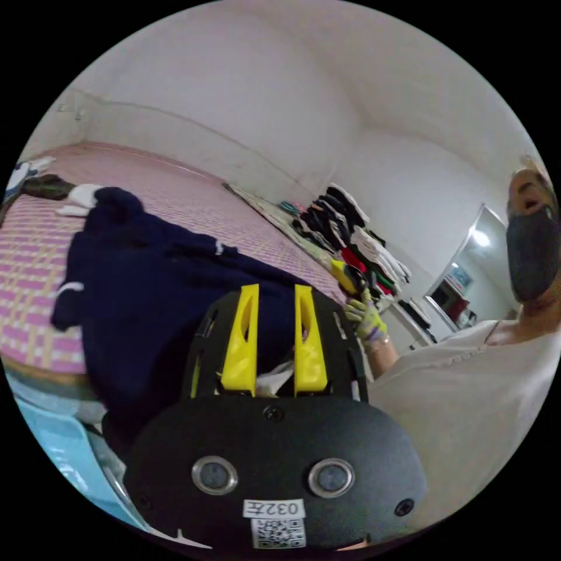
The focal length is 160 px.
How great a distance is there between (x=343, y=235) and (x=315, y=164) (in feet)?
5.609

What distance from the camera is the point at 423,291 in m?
1.637

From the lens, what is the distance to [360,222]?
1251 mm

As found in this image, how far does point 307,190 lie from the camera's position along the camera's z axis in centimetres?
245.5

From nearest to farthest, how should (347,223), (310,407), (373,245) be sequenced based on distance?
(310,407), (373,245), (347,223)

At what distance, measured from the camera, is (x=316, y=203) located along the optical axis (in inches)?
49.17

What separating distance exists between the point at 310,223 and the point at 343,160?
215.9 centimetres

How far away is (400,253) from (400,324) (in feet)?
3.145

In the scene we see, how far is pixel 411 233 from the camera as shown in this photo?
1707 millimetres

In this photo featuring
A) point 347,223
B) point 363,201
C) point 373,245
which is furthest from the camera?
point 363,201

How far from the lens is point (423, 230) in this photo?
159.3cm

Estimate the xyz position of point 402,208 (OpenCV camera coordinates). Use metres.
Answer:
(1.635, -1.070, 1.755)

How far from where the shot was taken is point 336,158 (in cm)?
216.9

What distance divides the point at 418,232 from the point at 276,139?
7.176ft

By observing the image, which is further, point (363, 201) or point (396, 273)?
point (363, 201)

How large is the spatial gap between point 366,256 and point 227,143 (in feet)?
6.308

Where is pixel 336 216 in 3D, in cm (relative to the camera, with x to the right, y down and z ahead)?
(40.6, -52.7, 114.0)

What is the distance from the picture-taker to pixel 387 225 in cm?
190.9

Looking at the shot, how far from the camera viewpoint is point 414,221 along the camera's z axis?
5.460 feet

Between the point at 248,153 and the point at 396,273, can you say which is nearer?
the point at 396,273

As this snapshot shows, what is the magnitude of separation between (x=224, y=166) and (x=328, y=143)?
162.3 cm

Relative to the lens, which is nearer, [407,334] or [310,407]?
[310,407]

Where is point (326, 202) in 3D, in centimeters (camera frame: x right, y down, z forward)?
(35.1, -68.0, 120.8)
